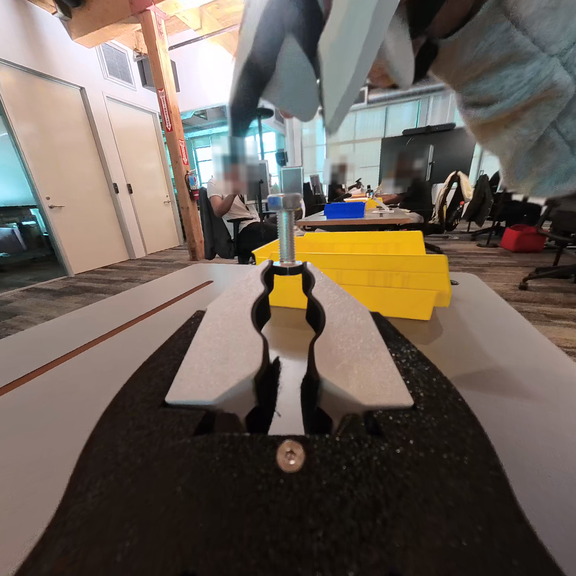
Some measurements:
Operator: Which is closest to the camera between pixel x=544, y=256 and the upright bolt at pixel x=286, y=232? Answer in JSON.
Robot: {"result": "upright bolt at pixel x=286, y=232"}
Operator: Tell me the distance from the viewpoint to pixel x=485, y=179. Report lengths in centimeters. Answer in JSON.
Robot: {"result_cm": 342.1}
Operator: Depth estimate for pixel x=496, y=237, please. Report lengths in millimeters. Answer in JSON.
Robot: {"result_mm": 4003}
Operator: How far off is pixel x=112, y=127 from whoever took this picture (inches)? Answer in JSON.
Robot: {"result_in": 146.1}
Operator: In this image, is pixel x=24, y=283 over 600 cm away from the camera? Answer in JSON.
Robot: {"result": false}
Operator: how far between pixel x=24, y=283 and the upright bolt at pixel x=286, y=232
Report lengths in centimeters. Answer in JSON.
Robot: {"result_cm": 424.0}
